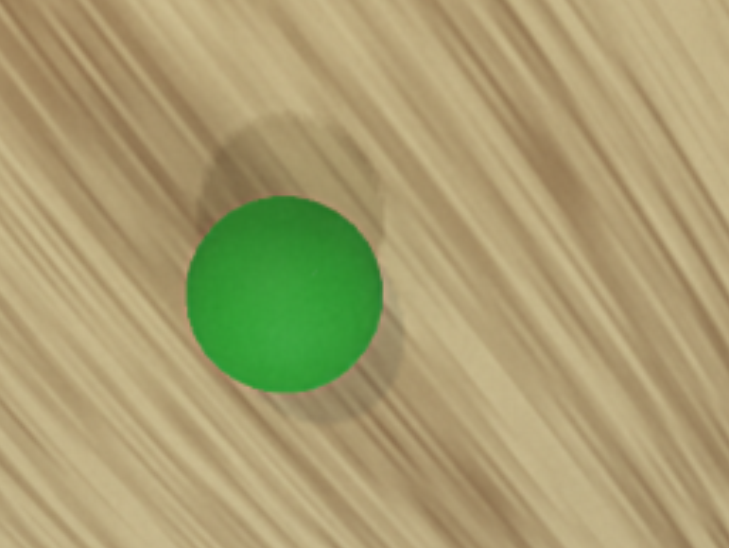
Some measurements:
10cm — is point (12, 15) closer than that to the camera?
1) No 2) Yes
1)
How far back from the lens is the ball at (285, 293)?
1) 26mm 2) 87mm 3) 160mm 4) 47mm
3)
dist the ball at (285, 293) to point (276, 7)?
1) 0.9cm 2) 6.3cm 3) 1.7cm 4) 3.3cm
2)
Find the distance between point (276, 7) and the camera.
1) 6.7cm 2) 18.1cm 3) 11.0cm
2)
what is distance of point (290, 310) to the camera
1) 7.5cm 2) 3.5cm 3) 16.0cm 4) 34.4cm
3)
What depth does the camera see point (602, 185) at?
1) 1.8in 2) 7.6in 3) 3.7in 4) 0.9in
2)
